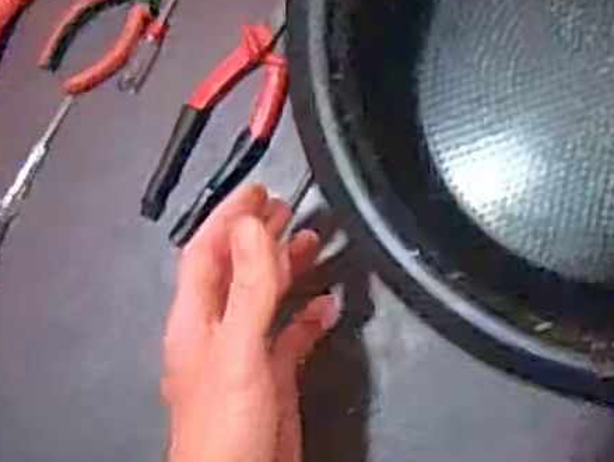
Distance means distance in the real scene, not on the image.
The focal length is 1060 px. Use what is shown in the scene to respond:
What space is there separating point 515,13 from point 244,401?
268 millimetres

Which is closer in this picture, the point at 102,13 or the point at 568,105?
the point at 568,105

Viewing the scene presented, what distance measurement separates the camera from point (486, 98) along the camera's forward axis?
57.4 centimetres

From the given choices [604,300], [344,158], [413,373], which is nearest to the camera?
[344,158]

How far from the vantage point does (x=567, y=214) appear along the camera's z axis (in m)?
0.566

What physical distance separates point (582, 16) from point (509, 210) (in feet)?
0.370

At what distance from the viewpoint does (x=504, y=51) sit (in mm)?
574

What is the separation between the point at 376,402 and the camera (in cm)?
66.1

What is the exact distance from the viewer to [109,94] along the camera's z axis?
2.305 ft

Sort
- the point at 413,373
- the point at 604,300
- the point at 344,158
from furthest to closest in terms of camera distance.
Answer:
1. the point at 413,373
2. the point at 604,300
3. the point at 344,158

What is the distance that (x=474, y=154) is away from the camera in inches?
22.42

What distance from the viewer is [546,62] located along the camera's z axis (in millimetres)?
573

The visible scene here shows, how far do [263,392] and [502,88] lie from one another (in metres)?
0.228

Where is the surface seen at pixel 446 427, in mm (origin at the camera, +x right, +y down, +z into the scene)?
(85, 120, 653)

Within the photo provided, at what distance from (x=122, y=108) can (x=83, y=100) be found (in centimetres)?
2.8

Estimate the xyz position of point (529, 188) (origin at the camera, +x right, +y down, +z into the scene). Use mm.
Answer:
(119, -23, 567)

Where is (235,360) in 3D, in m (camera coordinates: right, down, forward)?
(-0.030, 0.054, 0.441)

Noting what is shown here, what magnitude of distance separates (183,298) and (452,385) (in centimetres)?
22.7

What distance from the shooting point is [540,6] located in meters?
0.573

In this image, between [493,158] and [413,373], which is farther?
[413,373]

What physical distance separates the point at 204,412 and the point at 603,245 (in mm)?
240

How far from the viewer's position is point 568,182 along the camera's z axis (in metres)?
0.567
